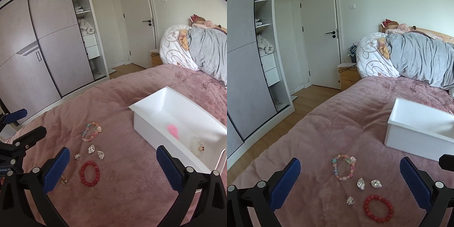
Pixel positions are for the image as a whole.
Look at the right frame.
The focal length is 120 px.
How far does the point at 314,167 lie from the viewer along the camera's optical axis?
0.308m

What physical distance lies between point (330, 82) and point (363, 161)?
79.99 inches

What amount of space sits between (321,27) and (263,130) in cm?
174.7

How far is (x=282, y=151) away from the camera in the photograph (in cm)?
34.6

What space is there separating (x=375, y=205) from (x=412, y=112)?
1.138 ft

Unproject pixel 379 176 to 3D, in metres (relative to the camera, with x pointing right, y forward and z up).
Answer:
(0.097, 0.274, -0.159)

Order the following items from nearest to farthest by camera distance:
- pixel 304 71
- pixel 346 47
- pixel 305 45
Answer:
pixel 346 47 < pixel 305 45 < pixel 304 71

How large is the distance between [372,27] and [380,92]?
125.0 cm

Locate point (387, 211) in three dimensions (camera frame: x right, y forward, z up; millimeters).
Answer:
(100, 196, -216)

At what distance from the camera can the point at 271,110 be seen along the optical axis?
1.410 meters

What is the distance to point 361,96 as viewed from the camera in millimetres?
587

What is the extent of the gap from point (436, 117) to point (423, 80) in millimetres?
604

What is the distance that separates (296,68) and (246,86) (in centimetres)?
129.0

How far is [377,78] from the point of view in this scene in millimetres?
849

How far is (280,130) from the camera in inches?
54.53

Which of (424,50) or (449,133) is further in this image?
(424,50)

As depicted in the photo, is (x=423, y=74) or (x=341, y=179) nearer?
(x=341, y=179)

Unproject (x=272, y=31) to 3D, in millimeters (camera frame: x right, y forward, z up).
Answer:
(-817, 1079, 995)

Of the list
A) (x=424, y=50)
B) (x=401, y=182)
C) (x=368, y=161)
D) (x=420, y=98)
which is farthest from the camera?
(x=424, y=50)

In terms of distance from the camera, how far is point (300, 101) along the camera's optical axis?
1.967 metres

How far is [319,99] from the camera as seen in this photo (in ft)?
6.288

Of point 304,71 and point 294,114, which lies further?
point 304,71

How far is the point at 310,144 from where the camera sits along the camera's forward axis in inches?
14.37
